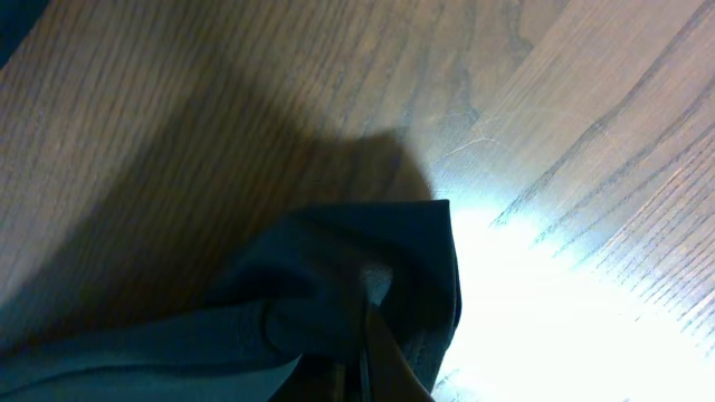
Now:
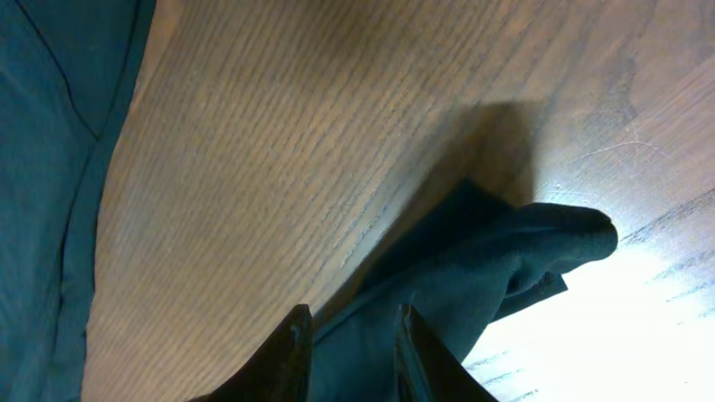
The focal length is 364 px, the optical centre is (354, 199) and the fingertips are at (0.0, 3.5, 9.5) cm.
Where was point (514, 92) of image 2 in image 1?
[376, 104]
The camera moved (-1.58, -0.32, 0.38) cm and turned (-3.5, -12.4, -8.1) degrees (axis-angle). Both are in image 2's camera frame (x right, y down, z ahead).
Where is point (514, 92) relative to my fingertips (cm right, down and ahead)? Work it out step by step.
In image 1: (376, 104)
Lens distortion: small
Without the rotation = (376, 104) rotated by (3.5, 12.4, 8.1) degrees = (474, 85)
Parallax in x = 474 - 514 = -40 px
Pixels from centre = 474 - 354 = 120 px
Depth = (focal length · move right - pixels from centre · move ahead) / parallax = (364 · (-1.58) - 120 · 0.38) / (-40) = (-575.12 - 45.6) / (-40) = -620.72 / (-40) = 15.5 cm
Right of the camera = (x - centre x) · depth / focal length = (514 - 354) · 15.5 / 364 = 6.8 cm
Down from the camera = (y - centre y) · depth / focal length = (92 - 199) · 15.5 / 364 = -4.6 cm
From the fingertips = (right, down, depth) - fingertips = (6.8, -4.6, 15.5) - (0.0, 3.5, 9.5) = (6.8, -8.1, 6.0) cm
Is that point where the fingertips would close? no
